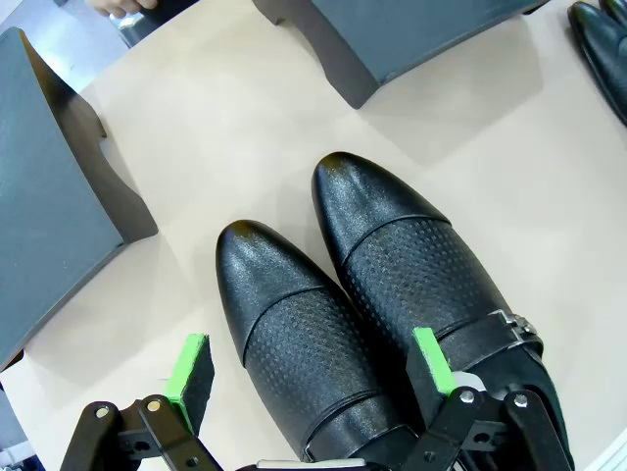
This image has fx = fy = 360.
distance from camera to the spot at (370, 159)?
0.261 metres
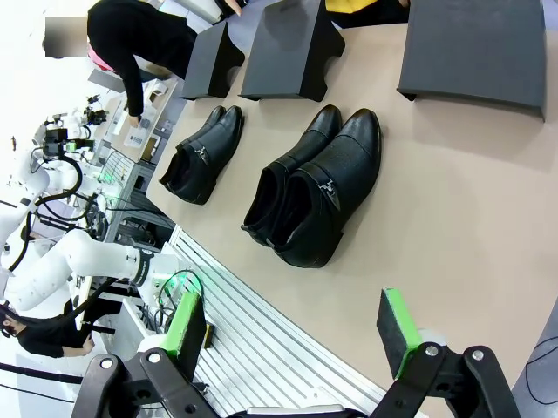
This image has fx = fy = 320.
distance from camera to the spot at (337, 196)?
0.436 metres
